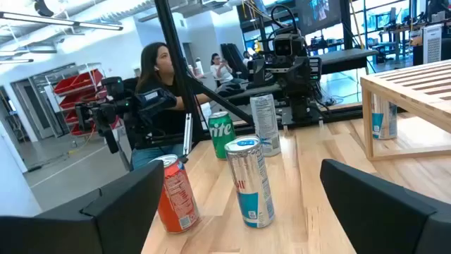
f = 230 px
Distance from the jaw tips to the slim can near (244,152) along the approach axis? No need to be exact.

0.19 meters

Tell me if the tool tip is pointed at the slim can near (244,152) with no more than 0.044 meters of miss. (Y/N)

N

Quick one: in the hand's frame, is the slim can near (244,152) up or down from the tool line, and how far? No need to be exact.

down by 0.09 meters

